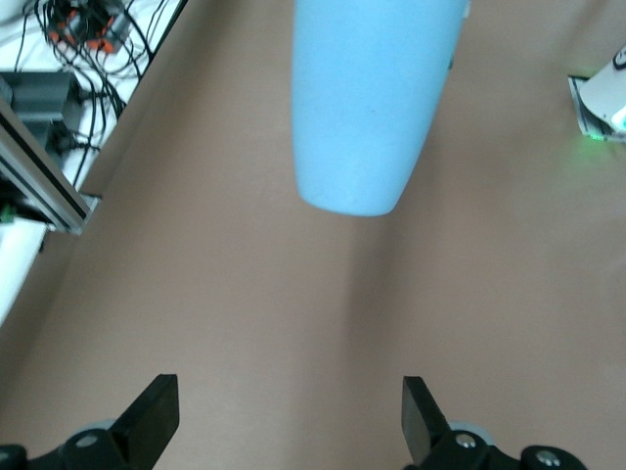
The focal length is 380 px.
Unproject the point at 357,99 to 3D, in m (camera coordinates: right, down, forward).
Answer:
(0.016, -0.055, 0.150)

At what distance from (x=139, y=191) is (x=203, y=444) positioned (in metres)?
0.405

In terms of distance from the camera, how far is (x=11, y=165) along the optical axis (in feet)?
1.484

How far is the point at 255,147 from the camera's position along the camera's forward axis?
703mm

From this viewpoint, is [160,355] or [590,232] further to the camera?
[590,232]

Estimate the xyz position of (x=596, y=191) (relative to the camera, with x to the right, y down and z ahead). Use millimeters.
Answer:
(550, -94, 738)

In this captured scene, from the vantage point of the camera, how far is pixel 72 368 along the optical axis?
49.4 cm

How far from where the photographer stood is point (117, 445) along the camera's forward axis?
0.108 meters

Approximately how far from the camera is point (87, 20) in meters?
0.785

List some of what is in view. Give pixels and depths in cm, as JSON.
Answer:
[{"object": "cup", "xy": [368, 99], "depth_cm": 15.0}]

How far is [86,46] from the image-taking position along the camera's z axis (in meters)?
0.784

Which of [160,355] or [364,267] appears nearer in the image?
[160,355]

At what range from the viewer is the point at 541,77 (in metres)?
0.895

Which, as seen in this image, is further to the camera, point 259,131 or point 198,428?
point 259,131

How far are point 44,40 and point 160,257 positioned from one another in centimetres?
58.7

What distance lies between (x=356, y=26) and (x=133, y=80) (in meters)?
0.771

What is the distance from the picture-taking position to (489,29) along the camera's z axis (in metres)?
0.968

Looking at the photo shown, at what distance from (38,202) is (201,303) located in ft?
0.873
